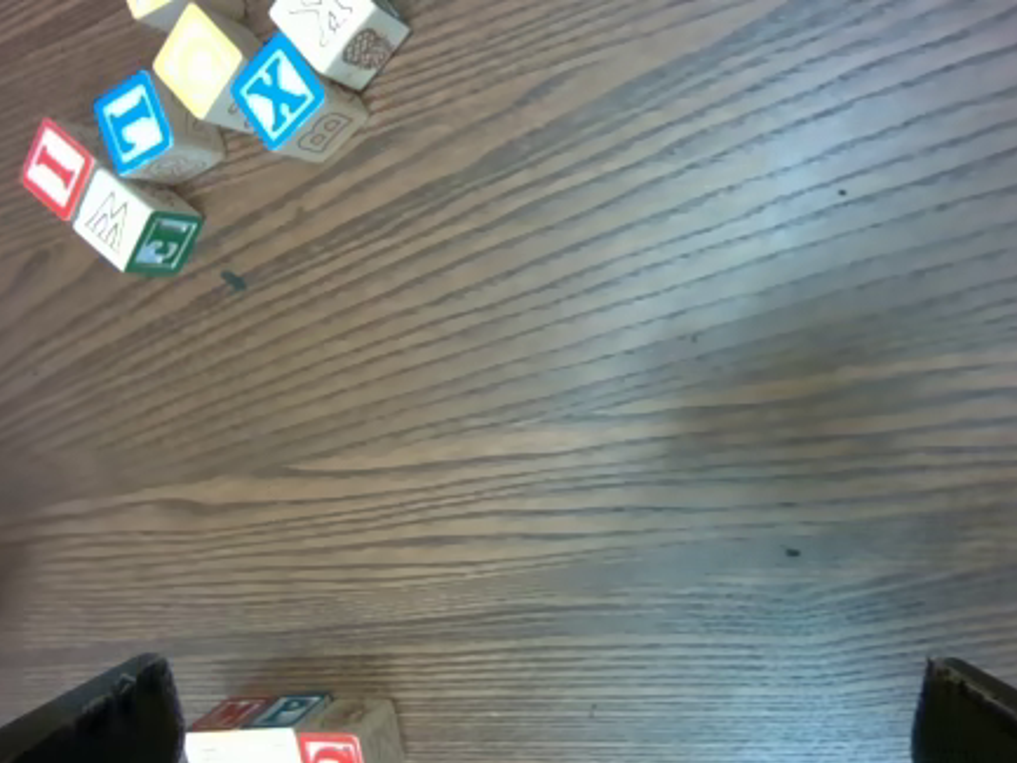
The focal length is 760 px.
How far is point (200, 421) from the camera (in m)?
0.337
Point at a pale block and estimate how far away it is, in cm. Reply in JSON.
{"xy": [207, 50], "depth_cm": 27.1}
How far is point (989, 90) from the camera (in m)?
0.227
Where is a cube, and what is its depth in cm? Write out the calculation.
Position in the image: (301, 109)
Endpoints: (265, 141), (318, 78)
Apparent size = sqrt((318 - 265)^2 + (141 - 78)^2) = 82 px
Real size ≈ 2.9 cm
Distance from the camera = focal length * real size / apparent size = 760 * 2.9 / 82 = 26.9 cm
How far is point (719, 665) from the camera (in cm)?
28.2
